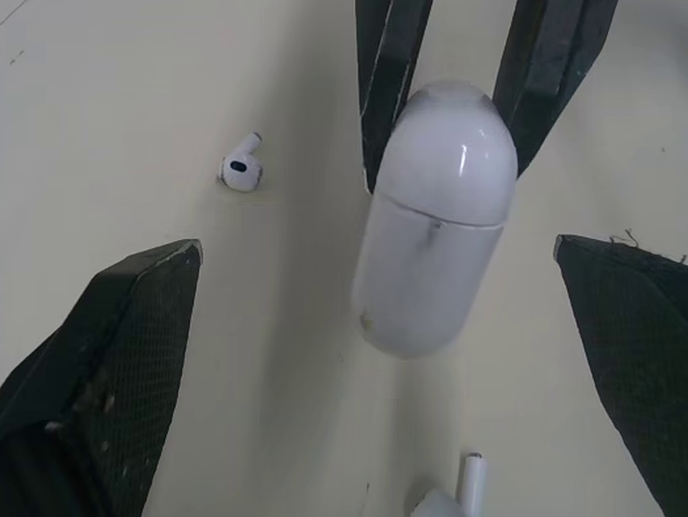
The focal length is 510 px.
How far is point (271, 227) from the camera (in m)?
0.190
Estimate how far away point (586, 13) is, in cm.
8.9
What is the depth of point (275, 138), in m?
0.218
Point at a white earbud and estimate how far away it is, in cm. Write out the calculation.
Location: (240, 173)
Edge pixels: (222, 162), (258, 162)
Size in the image = 258 - 222 = 36 px
True size ≈ 1.4 cm
Distance from the camera = focal length · true size / size in the image = 510 · 1.4 / 36 = 19.8 cm
